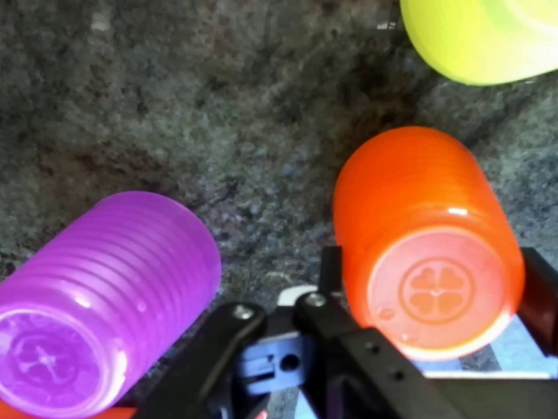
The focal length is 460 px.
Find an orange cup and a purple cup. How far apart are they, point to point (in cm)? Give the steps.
Orange cup: pixel (401, 179), depth ≈ 16.3 cm
Purple cup: pixel (114, 273), depth ≈ 16.9 cm
Gap across the image ≈ 11.0 cm
Depth gap = 16.9 − 16.3 = 0.6 cm
Straight-line distance = √(gap across the image² + depth gap²) = √(11.0² + 0.6²) = 11.0 cm
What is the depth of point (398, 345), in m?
0.15
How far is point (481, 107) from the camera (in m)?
0.20
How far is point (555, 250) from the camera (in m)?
0.23
